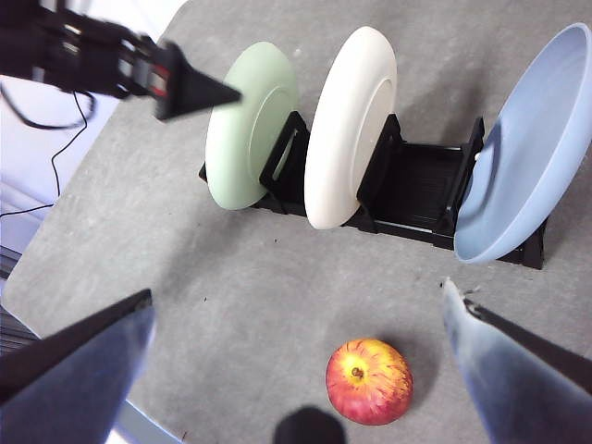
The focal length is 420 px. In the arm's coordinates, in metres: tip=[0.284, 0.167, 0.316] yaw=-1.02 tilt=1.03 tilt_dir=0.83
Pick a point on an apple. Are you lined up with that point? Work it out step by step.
Apple: pixel (368, 381)
Spot straight below the gripper: (448, 431)
Gap right in the picture ~ -0.049 m
Gap up in the picture ~ 0.033 m
Picture right, in the arm's axes = (cos(yaw), sin(yaw)) = (cos(-1.02), sin(-1.02)) = (0.523, -0.852)
Picture up, in the arm's axes = (-sin(yaw), cos(yaw)) = (0.852, 0.523)
Move = gap right * picture right + gap up * picture up = -0.049 * (0.523, -0.852) + 0.033 * (0.852, 0.523) = (0.002, 0.059) m
Goal = tip + move = (0.284, 0.167) + (0.002, 0.059) = (0.286, 0.226) m
Length of the move = sqrt(0.002**2 + 0.059**2) = 0.059 m
Lined up (within 0.02 m)? 0.059 >= 0.02, so no
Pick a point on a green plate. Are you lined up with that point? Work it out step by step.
Green plate: pixel (243, 129)
Spot straight below the gripper: (448, 431)
Gap right in the picture ~ -0.129 m
Gap up in the picture ~ 0.265 m
Picture right, in the arm's axes = (cos(yaw), sin(yaw)) = (cos(-1.02), sin(-1.02)) = (0.523, -0.852)
Picture up, in the arm's axes = (-sin(yaw), cos(yaw)) = (0.852, 0.523)
Move = gap right * picture right + gap up * picture up = -0.129 * (0.523, -0.852) + 0.265 * (0.852, 0.523) = (0.158, 0.249) m
Goal = tip + move = (0.284, 0.167) + (0.158, 0.249) = (0.442, 0.416) m
Length of the move = sqrt(0.158**2 + 0.249**2) = 0.295 m
Lined up (within 0.02 m)? 0.295 >= 0.02, so no
